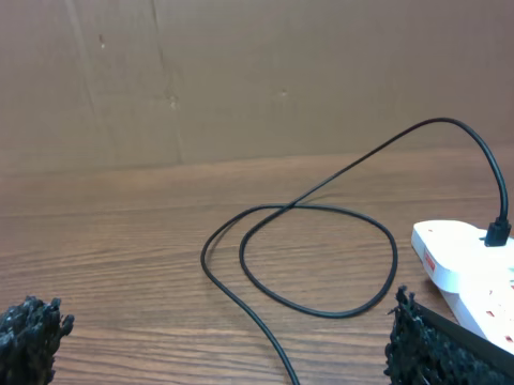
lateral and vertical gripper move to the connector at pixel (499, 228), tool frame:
21.2 centimeters to the right / 6.8 centimeters down
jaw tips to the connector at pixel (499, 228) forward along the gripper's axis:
16.3 centimeters
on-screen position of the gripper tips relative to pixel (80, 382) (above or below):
above
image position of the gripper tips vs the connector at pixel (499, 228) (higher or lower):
lower
